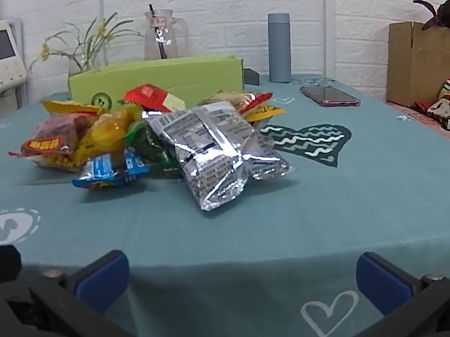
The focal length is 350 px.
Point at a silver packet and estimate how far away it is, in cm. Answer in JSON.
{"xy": [216, 148], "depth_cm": 29.4}
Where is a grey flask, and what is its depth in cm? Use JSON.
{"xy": [278, 47], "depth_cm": 87.1}
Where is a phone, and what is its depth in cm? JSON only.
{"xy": [329, 95], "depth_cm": 66.1}
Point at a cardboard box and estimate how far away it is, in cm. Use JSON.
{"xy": [423, 63], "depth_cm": 89.6}
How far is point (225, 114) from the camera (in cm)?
32.3
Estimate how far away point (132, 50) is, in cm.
97.7
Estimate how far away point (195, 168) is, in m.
0.286
